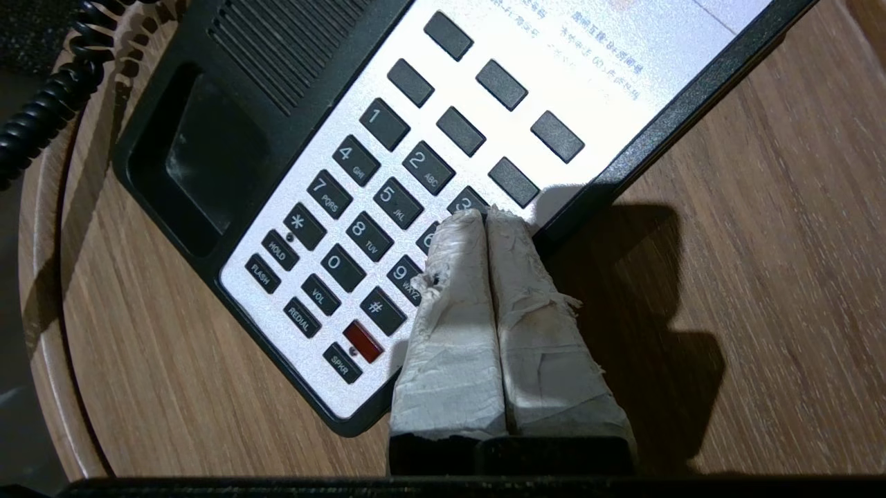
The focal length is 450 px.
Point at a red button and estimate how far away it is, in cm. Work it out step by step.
Pixel: (358, 336)
Opposite edges: (349, 326), (376, 357)
Apparent size = √((376 − 349)² + (357 − 326)²) = 41 px
Actual size ≈ 1.5 cm
Depth = focal length × actual size / apparent size = 450 × 1.5 / 41 = 16.5 cm
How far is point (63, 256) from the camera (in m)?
0.239
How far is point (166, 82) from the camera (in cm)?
16.9
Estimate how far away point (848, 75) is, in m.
0.143
